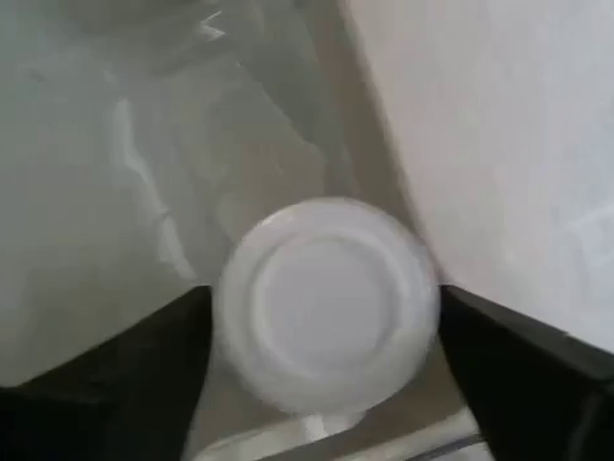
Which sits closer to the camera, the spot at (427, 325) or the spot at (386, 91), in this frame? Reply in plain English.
Between the spot at (427, 325) and the spot at (386, 91), the one closer to the camera is the spot at (427, 325).

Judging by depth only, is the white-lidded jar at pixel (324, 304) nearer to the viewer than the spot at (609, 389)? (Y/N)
N

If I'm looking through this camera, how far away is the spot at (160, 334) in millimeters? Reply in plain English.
The distance between the lens and the spot at (160, 334) is 74 mm.

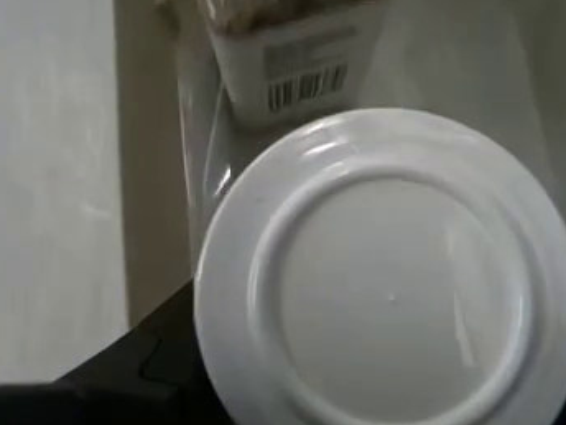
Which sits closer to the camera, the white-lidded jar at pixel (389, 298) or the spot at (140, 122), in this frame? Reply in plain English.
Between the white-lidded jar at pixel (389, 298) and the spot at (140, 122), the one closer to the camera is the white-lidded jar at pixel (389, 298).

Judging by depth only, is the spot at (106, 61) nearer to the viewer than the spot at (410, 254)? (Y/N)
N

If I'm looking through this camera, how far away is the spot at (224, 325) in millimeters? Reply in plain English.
The distance between the lens and the spot at (224, 325) is 63 mm.

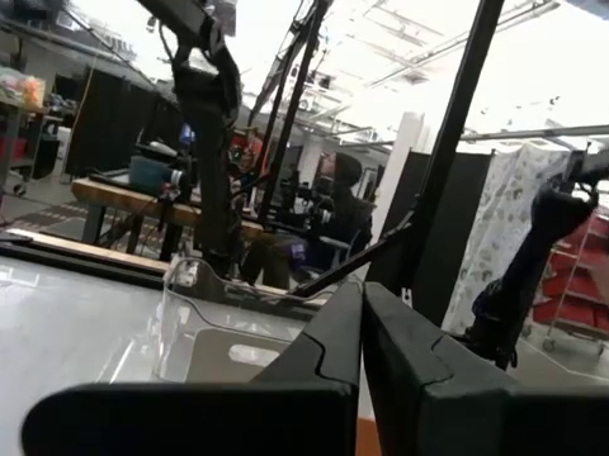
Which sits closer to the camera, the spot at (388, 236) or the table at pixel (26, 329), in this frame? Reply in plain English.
Between the spot at (388, 236) and the table at pixel (26, 329), the one closer to the camera is the table at pixel (26, 329).

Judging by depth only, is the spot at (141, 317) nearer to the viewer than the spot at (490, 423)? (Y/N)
N

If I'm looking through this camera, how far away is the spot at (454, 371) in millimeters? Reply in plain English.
The distance between the lens and the spot at (454, 371) is 59 mm.

